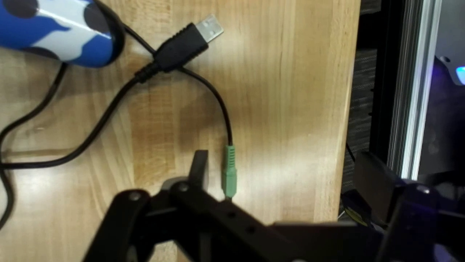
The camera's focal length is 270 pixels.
Q1. When the green plug near (230, 171) is the comparison point, does the blue camouflage game controller sit closer to the camera or farther from it?
A1. closer

Q2. What vertical direction in the picture is the green plug near (230, 171) from the blue camouflage game controller, up or down?
A2. down

Q3. The green plug near (230, 171) is the destination. Which way should the blue camouflage game controller be pushed: left or right?
A3. right

Q4. Which way must the blue camouflage game controller move to reach the black USB plug near (180, 49), left or right?
A4. right

Q5. To get the black USB plug near (180, 49) onto the green plug near (230, 171), is the required image direction down or up?
A5. down

Q6. Is the black USB plug near (180, 49) thinner than 3 cm in width? Write 1 for yes and 0 for no.
A6. 1

